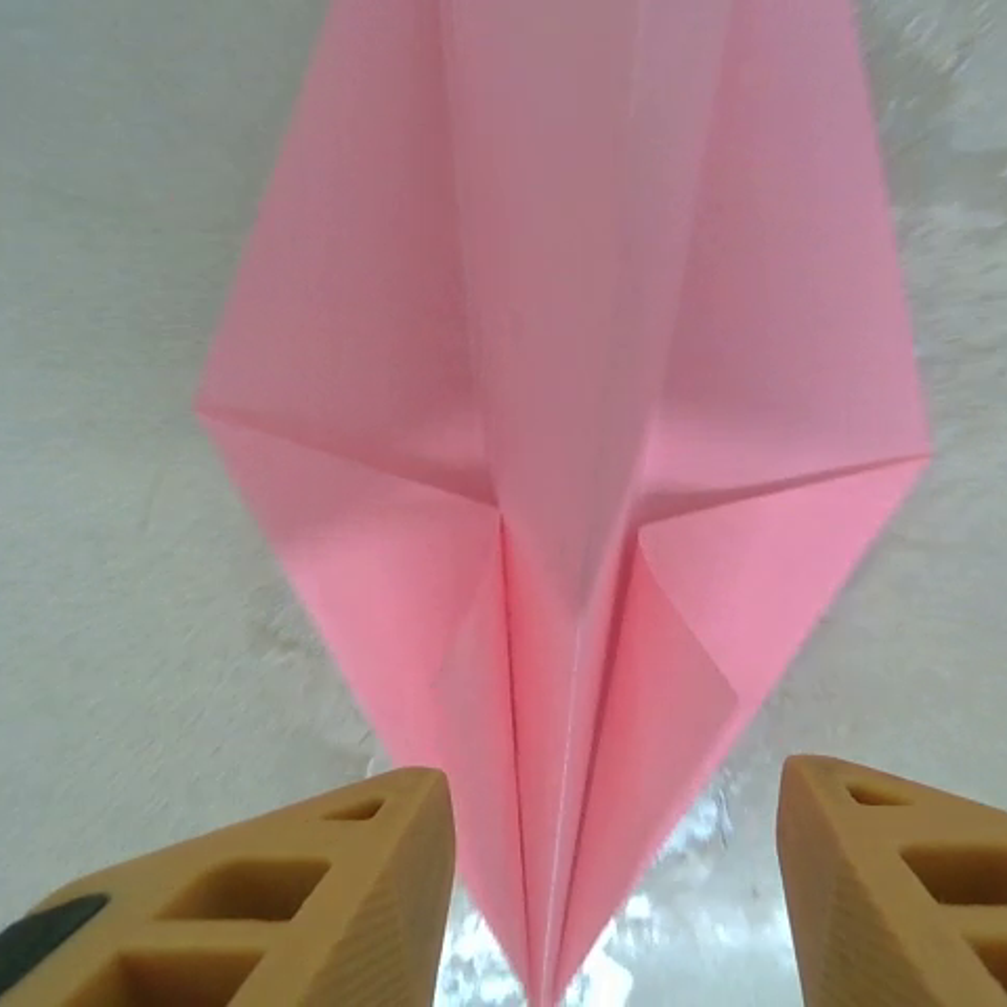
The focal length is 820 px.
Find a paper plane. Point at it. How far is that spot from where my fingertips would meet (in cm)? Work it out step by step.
Where the fingertips would meet: pixel (609, 796), depth ~ 9.4 cm
Paper plane: pixel (569, 420), depth ~ 14.3 cm
Forward = object depth - fingertip depth = 14.3 - 9.4 = 4.9 cm
Right of the fingertips ~ -0.6 cm
Down from the fingertips ~ -4.8 cm
Distance = sqrt(forward**2 + right**2 + down**2) = sqrt(4.9**2 + (-0.6)**2 + (-4.8)**2) = 6.9 cm
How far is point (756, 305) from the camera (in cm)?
15.5
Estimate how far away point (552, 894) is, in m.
0.15
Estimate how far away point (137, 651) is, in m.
0.16
